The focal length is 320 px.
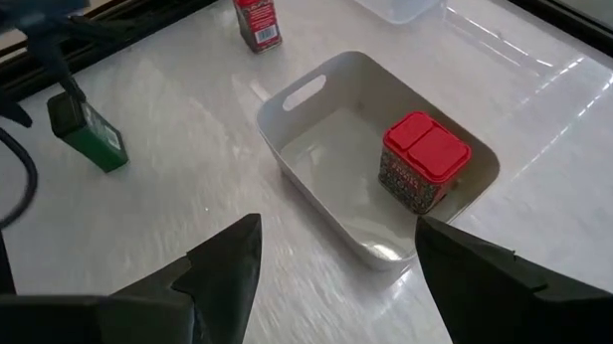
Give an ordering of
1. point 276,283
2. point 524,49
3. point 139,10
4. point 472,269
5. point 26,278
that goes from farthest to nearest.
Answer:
point 139,10, point 524,49, point 26,278, point 276,283, point 472,269

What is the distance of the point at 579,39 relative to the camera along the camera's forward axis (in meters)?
0.422

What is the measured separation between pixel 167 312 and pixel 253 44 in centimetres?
46.0

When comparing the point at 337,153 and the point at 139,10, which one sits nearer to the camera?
the point at 337,153

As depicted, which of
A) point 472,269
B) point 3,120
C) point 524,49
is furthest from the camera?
point 3,120

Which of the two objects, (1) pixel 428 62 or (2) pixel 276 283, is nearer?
(2) pixel 276 283

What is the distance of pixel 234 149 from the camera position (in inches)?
15.76

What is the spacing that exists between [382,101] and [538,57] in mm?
239

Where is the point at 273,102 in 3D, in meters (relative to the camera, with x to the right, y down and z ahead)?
(-0.033, -0.069, 0.326)

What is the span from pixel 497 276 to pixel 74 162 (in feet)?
1.612

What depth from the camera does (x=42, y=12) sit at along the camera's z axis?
269 millimetres

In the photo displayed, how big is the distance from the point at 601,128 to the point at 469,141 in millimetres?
210

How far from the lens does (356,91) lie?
374 mm

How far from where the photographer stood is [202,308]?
0.202ft

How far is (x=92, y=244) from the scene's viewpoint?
36.0 centimetres

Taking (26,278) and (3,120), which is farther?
(3,120)

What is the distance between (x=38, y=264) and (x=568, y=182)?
1.891ft

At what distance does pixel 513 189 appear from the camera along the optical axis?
13.21 inches

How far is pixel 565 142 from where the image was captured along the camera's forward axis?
1.162 ft

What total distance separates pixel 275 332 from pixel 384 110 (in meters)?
0.255

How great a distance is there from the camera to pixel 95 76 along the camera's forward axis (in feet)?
1.631

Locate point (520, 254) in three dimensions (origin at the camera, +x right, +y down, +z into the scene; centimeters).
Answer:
(20.5, 7.9, 30.5)

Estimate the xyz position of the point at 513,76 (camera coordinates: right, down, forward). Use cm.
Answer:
(26.5, -12.3, 40.7)
